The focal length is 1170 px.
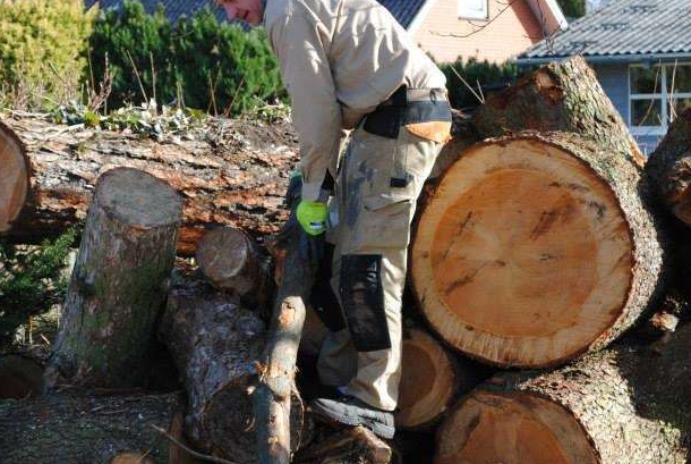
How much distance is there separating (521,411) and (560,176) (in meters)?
0.89

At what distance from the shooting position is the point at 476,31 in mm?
5619

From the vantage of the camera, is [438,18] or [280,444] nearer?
[280,444]

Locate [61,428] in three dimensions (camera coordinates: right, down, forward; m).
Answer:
(-1.05, 0.73, 4.30)

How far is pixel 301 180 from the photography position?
4.60 meters

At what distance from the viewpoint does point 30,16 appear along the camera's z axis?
13.7m

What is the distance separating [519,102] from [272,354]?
174cm

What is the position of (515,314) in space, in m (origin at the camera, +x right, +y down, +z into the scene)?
(0.64, 0.31, 4.45)

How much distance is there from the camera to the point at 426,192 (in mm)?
4650

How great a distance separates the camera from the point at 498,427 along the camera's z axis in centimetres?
432

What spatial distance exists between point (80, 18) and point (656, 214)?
11609mm

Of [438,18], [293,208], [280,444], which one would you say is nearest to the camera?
[280,444]

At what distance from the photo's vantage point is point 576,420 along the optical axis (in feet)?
13.5

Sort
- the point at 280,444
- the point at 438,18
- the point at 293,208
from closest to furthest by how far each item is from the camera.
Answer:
the point at 280,444
the point at 293,208
the point at 438,18

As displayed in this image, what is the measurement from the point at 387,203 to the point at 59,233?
184 centimetres

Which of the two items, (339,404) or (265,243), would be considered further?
(265,243)

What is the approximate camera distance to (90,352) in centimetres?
474

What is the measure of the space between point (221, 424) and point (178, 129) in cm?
199

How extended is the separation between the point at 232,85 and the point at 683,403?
10221mm

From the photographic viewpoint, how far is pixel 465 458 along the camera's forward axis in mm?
4430

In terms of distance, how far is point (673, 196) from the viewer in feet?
15.0

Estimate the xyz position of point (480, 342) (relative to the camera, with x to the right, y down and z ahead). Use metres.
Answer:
(0.51, 0.42, 4.48)
